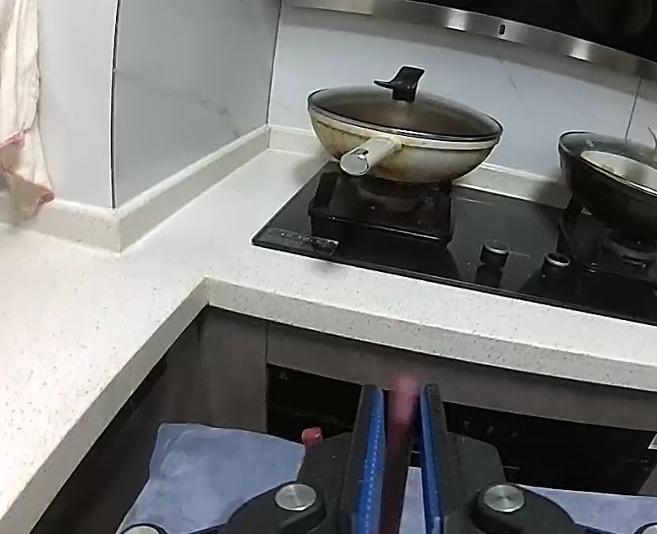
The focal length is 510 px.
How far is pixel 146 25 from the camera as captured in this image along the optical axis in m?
0.579

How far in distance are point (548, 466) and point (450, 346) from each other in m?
0.274

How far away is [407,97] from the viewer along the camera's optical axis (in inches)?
29.54

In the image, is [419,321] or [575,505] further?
[419,321]

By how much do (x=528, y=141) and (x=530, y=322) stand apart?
56.3 centimetres

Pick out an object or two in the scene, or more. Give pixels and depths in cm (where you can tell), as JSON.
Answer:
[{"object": "black pan", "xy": [640, 192], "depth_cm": 64.1}, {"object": "dark red chopstick", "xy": [396, 499]}, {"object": "white counter", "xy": [11, 358], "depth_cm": 43.3}, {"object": "lidded wok", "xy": [404, 134], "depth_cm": 68.4}, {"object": "blue mat", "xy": [218, 466], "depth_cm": 43.0}]

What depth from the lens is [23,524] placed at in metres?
0.307

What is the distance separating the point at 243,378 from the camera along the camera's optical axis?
694mm

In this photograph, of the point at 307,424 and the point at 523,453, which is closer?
the point at 523,453

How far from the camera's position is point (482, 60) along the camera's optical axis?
37.98 inches

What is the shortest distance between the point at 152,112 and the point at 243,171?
13.11 inches

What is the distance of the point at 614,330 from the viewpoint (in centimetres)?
59.4

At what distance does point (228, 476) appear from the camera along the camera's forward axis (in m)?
0.422

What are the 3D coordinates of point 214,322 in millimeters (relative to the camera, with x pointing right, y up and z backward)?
(-152, -72, -658)

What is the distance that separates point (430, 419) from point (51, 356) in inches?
18.02

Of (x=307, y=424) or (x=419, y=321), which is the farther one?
(x=307, y=424)

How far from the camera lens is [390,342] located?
595 mm

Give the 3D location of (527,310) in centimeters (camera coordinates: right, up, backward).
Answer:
(25.6, -5.7, -62.3)
